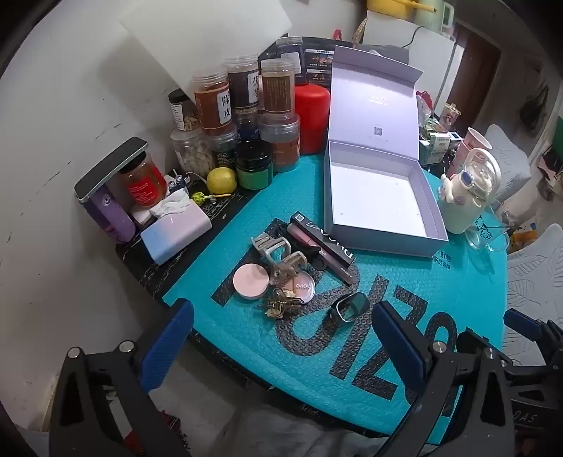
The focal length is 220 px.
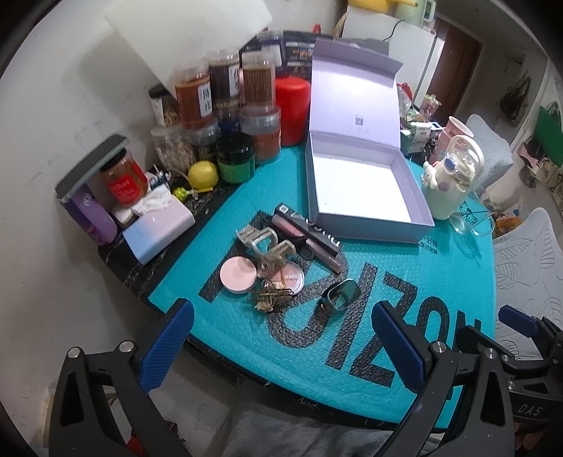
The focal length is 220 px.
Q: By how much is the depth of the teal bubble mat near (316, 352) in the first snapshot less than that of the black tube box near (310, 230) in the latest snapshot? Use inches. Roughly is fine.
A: 2 in.
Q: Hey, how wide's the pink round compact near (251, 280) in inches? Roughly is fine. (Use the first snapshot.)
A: 2 in.
